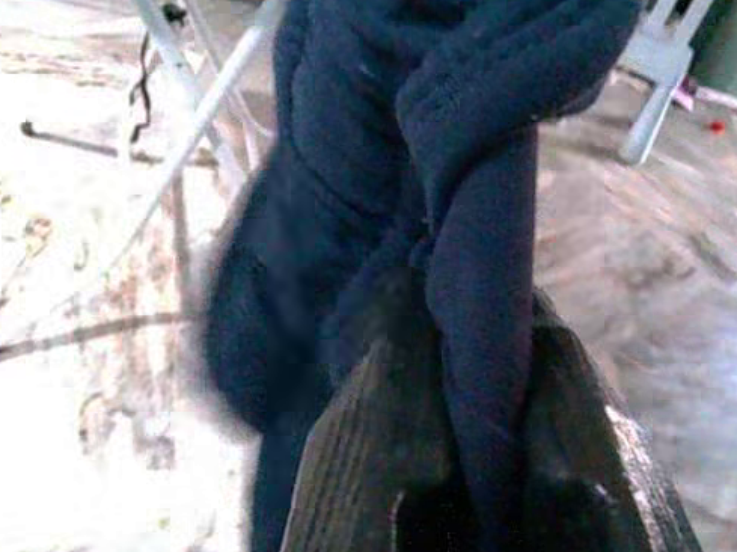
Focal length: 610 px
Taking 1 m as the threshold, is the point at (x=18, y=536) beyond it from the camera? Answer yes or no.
no
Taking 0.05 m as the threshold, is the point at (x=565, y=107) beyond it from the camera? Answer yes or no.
yes
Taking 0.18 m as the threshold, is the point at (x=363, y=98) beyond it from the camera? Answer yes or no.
no
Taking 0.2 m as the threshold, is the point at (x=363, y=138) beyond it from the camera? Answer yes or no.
no
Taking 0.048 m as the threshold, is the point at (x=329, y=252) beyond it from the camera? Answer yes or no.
yes
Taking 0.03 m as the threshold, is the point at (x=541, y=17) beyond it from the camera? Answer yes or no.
yes
